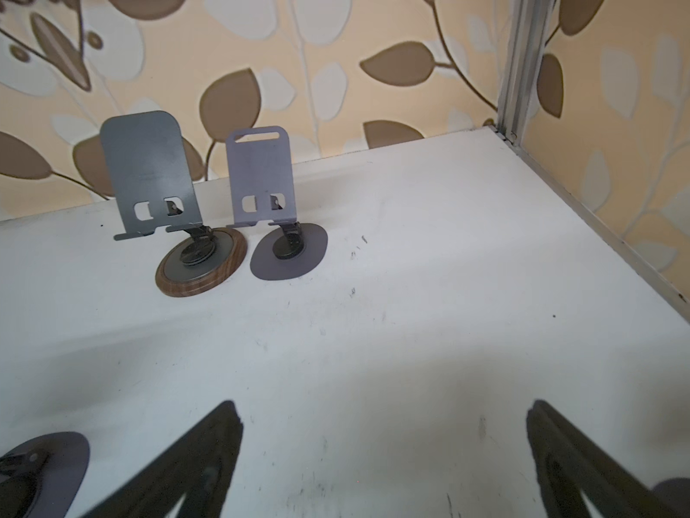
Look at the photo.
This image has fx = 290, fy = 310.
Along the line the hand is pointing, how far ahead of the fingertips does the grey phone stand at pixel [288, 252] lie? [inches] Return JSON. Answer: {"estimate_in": 8.2}
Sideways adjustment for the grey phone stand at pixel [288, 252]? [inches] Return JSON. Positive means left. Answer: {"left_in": 3.8}
